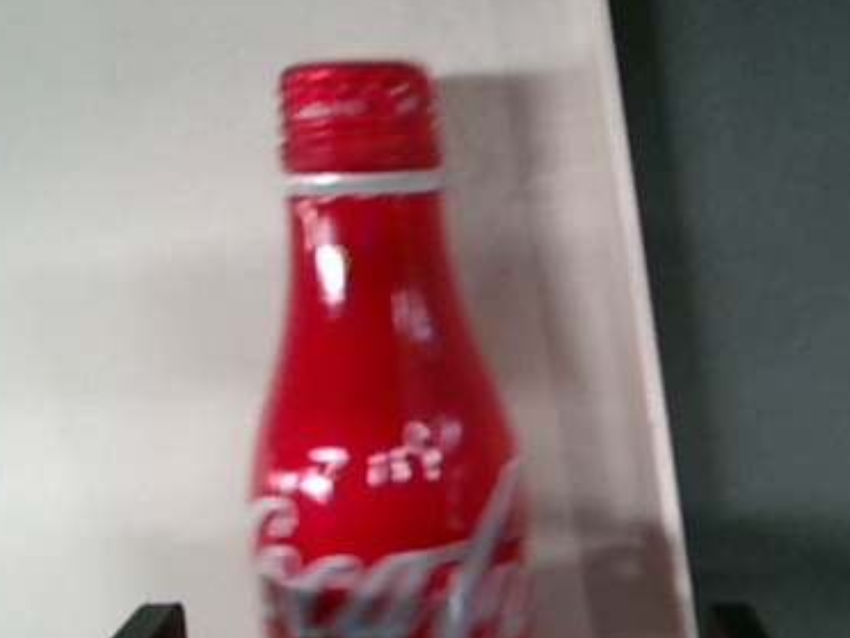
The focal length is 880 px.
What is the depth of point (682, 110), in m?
0.17
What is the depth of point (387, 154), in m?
0.14
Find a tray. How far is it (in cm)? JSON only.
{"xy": [26, 227], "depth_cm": 20.4}
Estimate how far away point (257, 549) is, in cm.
15.3
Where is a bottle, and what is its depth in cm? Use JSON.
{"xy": [391, 524], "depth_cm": 14.1}
